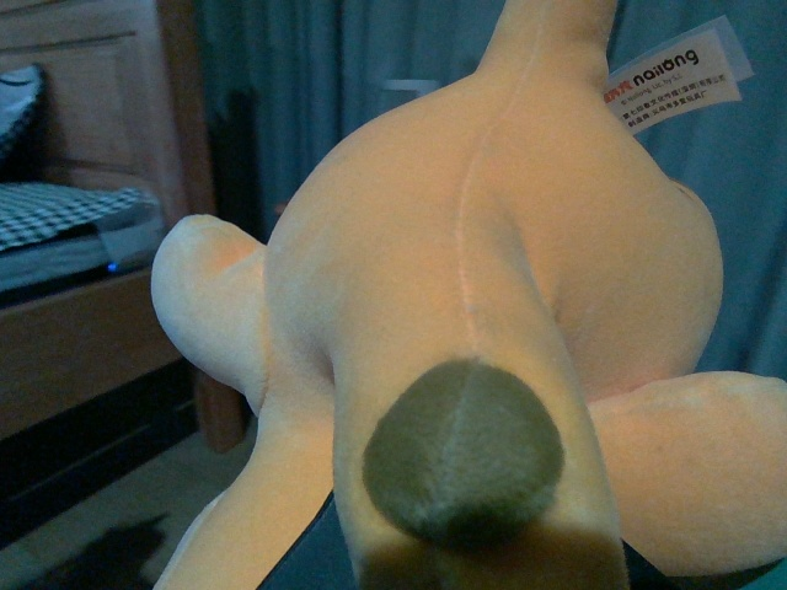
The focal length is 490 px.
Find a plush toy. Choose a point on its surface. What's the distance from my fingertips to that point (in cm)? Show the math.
Where the fingertips would meet: at (432, 410), depth ≈ 10.0 cm
Plush toy: at (487, 271), depth ≈ 7.3 cm
Ahead = object depth − fingertip depth = 7.3 − 10.0 = -2.7 cm
Right of the fingertips ≈ 0.6 cm
Down from the fingertips ≈ -2.7 cm
Distance = √(ahead² + right² + down²) = √((-2.7)² + 0.6² + (-2.7)²) = 3.9 cm
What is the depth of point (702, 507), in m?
0.094
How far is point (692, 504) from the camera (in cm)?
9.5
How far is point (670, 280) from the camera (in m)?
0.112
